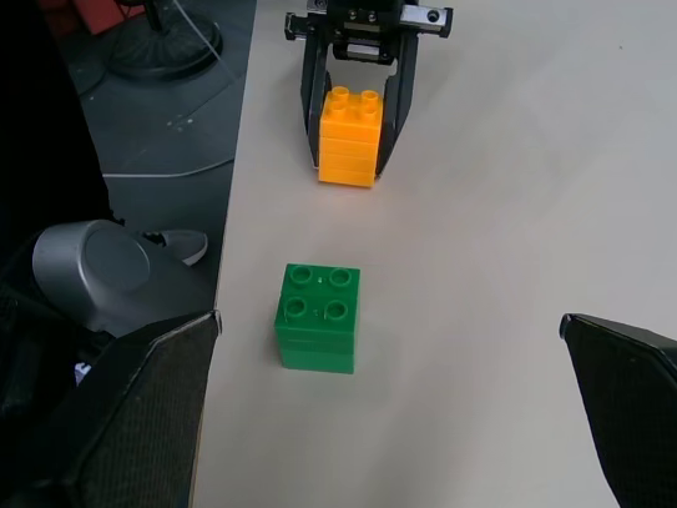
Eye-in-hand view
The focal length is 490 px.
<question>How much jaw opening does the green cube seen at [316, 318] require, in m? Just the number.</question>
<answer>0.030</answer>
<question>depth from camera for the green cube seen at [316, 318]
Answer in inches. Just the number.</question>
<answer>7.3</answer>
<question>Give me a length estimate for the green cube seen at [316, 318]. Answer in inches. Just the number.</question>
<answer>1.7</answer>
